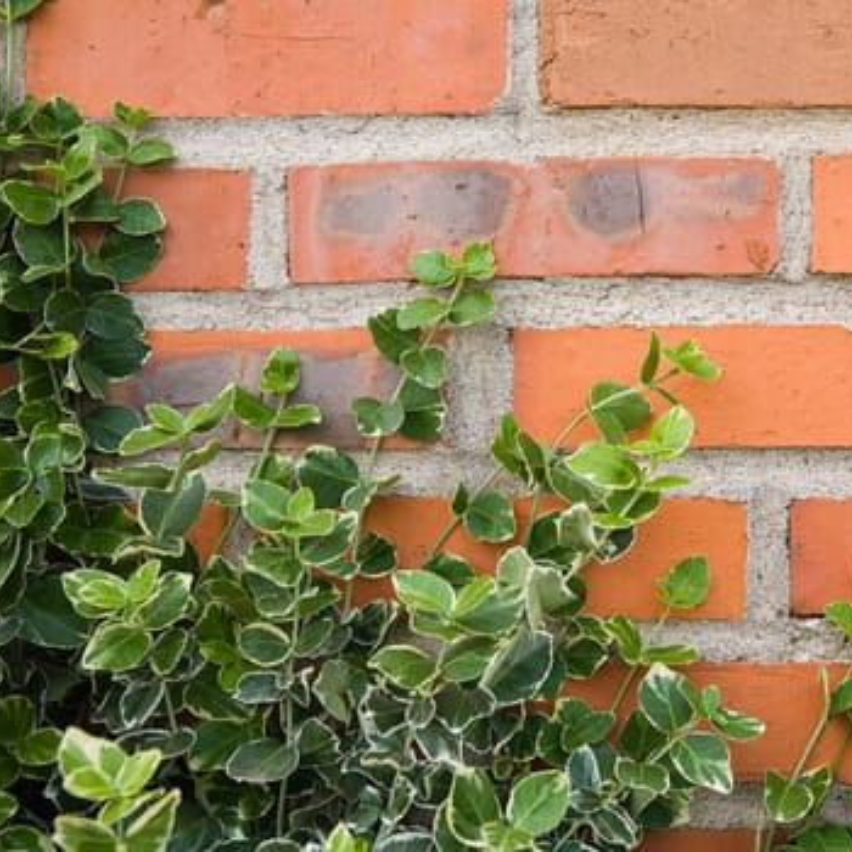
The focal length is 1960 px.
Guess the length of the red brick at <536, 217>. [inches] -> 8.7
